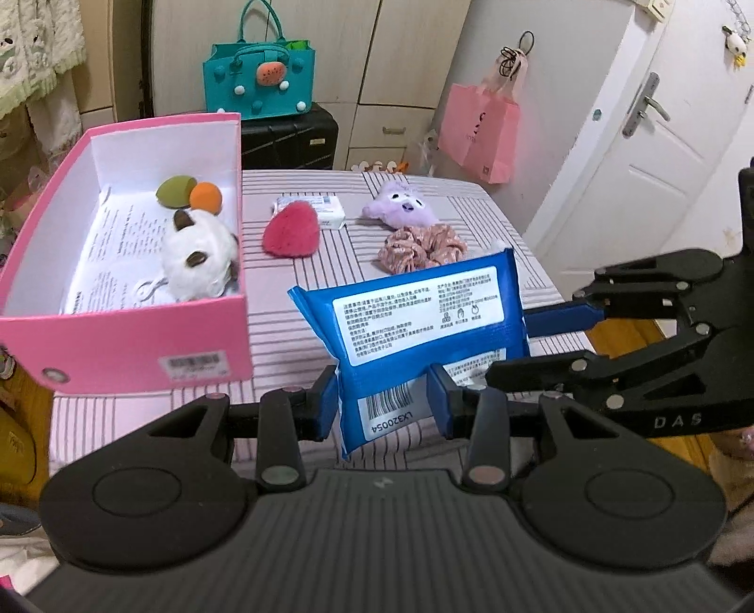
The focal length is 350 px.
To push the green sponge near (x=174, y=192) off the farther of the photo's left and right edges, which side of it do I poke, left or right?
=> left
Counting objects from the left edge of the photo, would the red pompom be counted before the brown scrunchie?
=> yes
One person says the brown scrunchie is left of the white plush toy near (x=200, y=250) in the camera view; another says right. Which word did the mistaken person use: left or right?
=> left
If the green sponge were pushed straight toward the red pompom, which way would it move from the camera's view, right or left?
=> right
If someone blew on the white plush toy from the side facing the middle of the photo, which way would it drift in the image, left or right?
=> left
